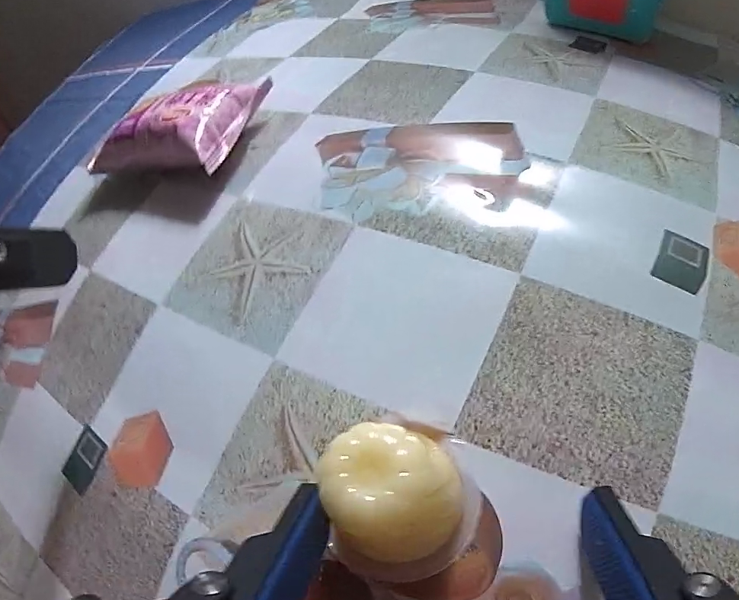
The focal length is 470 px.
1. From the camera, how far is the spot at (647,326) in mm?
It's 132 millimetres away.
2. how far apart the spot at (337,106) and the spot at (399,110)
(in mm)
Straight line: 35 millimetres.
3. distance from camera to the spot at (331,402) in mm?
That's 144 millimetres.
